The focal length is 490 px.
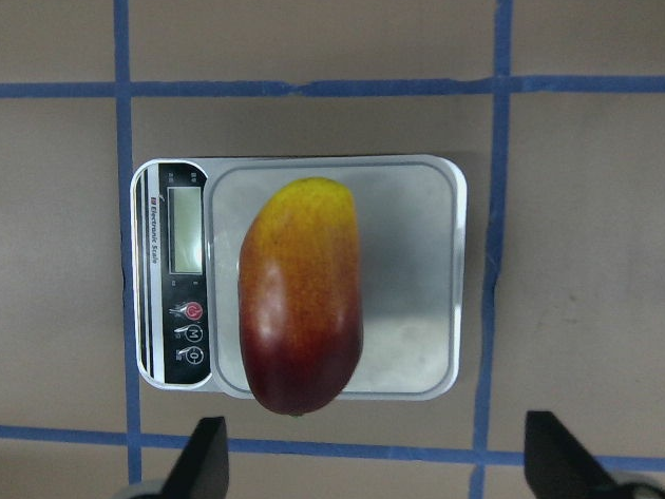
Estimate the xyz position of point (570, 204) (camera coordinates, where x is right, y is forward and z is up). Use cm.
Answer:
(15.0, 30.8, 2.9)

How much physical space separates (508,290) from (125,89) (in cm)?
28.5

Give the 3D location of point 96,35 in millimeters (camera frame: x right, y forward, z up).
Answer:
(-156, 323, 142)

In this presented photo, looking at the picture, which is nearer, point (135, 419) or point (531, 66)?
point (531, 66)

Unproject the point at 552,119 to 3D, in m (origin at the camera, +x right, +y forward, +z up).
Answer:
(0.137, 0.304, 0.081)

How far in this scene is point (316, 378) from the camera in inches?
9.14

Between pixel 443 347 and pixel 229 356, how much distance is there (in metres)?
0.131

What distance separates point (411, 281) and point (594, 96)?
0.532 feet

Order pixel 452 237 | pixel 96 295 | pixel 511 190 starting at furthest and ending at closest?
pixel 96 295
pixel 511 190
pixel 452 237

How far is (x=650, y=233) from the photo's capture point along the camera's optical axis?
1.004 ft

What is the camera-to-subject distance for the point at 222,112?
322 mm

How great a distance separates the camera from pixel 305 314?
22.7 cm

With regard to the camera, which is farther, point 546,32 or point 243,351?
point 546,32

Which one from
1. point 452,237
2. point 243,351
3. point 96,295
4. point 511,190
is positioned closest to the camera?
point 243,351

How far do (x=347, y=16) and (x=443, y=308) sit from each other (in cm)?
19.1

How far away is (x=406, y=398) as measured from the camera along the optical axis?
29.7 cm

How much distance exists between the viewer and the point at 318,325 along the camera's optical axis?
8.99 inches

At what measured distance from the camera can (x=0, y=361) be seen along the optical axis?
0.353m

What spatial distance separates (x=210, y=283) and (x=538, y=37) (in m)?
0.251

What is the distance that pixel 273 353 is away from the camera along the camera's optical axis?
0.747 feet

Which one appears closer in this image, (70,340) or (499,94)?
(499,94)

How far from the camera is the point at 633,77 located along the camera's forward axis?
0.298 m

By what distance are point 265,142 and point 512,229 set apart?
0.169 metres
